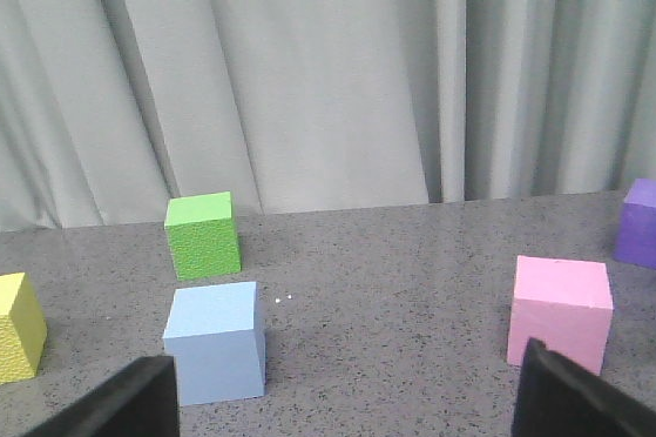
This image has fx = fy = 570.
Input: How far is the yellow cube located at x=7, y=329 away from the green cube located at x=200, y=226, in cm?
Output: 17.6 centimeters
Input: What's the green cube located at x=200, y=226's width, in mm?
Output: 62 millimeters
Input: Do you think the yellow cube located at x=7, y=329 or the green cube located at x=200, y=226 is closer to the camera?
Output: the yellow cube
